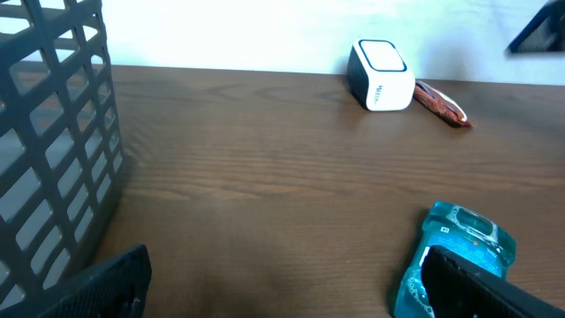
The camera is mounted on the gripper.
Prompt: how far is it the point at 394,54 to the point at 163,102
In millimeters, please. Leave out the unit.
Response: 394

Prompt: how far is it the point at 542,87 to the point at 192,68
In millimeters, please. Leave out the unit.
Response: 810

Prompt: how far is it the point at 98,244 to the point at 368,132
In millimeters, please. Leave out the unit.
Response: 366

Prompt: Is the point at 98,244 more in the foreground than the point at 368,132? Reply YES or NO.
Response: YES

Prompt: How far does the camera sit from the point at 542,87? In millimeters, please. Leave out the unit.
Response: 684

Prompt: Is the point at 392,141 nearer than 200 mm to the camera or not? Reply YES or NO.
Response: NO

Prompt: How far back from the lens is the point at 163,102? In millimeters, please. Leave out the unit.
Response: 445

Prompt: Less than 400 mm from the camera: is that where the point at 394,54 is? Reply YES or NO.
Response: NO

